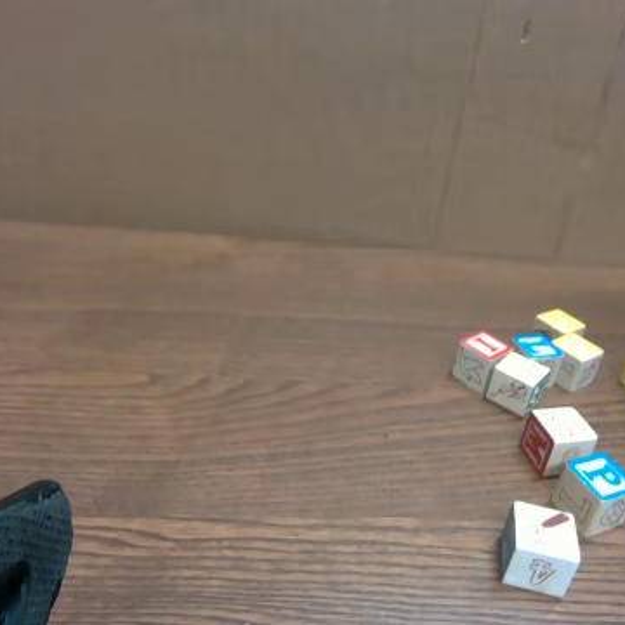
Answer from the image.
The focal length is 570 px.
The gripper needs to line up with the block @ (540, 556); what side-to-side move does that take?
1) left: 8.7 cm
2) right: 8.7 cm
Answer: 2)
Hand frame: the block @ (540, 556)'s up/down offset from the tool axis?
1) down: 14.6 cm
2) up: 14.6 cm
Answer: 1)
